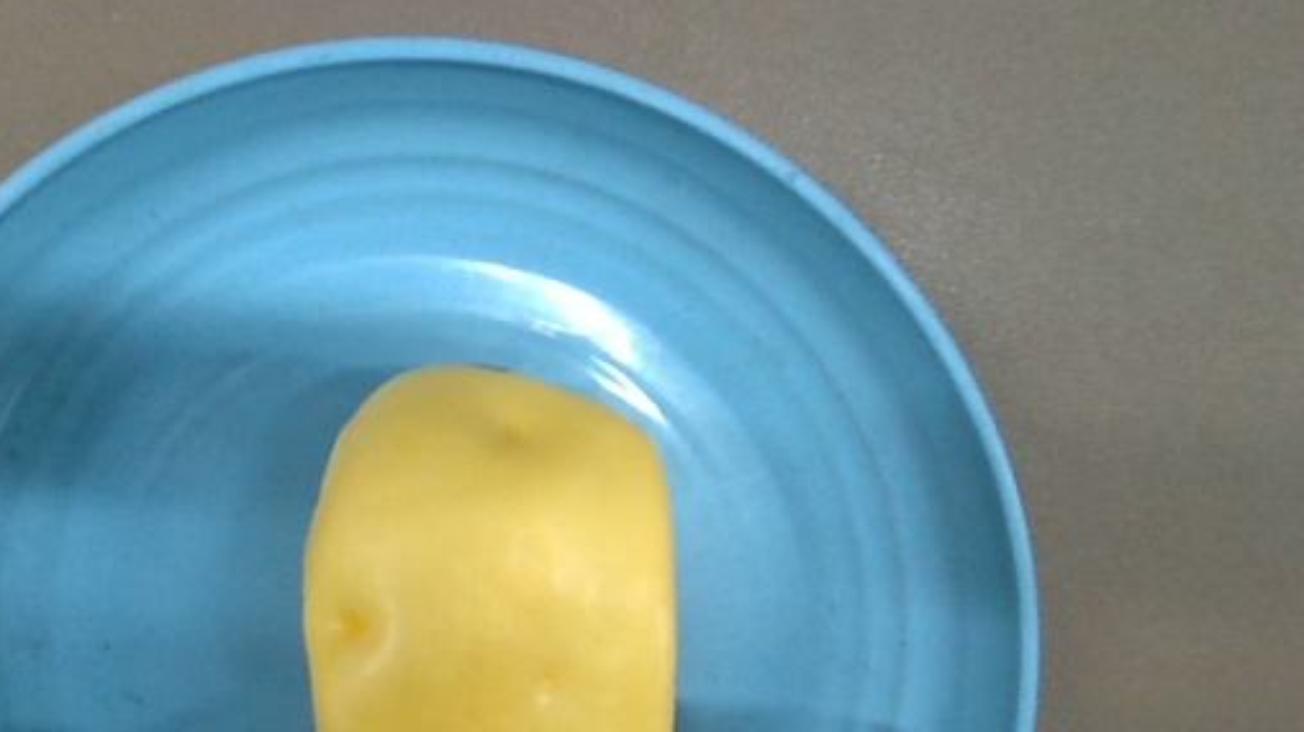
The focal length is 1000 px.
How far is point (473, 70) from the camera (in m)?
0.149
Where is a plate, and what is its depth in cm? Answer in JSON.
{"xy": [16, 525], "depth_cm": 16.5}
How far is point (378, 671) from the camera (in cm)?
12.9
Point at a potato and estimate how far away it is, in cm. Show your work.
Pixel: (491, 689)
Opposite edges: (311, 680), (673, 680)
Apparent span = 673 - 311 = 362 px
Physical span: about 4.9 cm
Distance = focal length * physical span / apparent span = 1000 * 4.9 / 362 = 13.5 cm
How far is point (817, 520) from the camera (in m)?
0.163
